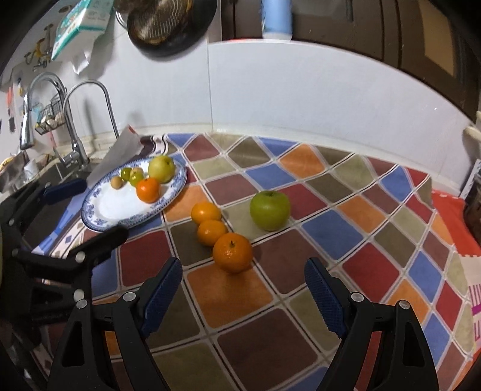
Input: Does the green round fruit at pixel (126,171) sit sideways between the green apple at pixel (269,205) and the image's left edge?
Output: yes
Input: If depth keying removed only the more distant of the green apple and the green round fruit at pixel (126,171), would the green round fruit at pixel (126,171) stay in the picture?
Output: no
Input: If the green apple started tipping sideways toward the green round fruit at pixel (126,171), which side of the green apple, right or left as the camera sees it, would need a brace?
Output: left
